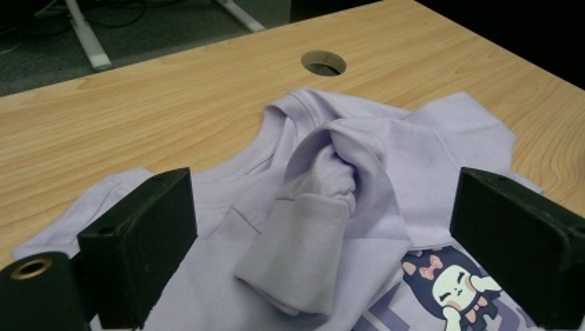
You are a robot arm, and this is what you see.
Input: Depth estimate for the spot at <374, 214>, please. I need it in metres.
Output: 0.165 m.
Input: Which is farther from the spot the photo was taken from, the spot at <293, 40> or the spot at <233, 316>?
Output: The spot at <293, 40>.
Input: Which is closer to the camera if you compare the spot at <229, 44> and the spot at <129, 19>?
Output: The spot at <229, 44>.
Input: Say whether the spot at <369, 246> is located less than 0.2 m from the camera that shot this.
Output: Yes.
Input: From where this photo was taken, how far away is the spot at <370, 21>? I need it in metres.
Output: 0.401 m.
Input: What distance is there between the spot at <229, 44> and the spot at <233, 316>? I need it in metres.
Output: 0.276 m.
